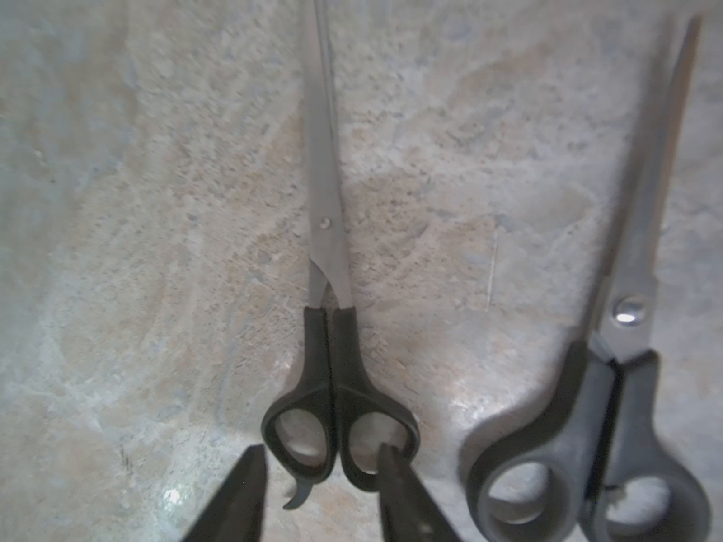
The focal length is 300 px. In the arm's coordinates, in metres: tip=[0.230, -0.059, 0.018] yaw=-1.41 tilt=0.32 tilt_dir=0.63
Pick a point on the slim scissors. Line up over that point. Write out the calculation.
Slim scissors: at (330, 356)
Going straight down, the gripper lands at: (328, 440)
Error right in the image ≈ 0.000 m
Error up in the image ≈ 0.027 m
Image right, in the arm's axes = (cos(yaw), sin(yaw)) = (cos(-1.41), sin(-1.41)) = (0.160, -0.987)
Image up, in the arm's axes = (-sin(yaw), cos(yaw)) = (0.987, 0.160)
Move = error right × image right + error up × image up = 0.000 × (0.160, -0.987) + 0.027 × (0.987, 0.160) = (0.027, 0.004) m
Target = tip + move = (0.230, -0.059) + (0.027, 0.004) = (0.257, -0.055) m
Length of the move = √(0.027² + 0.004²) = 0.027 m
Lined up before the move (within 0.02 m)? 0.027 ≥ 0.02, so no
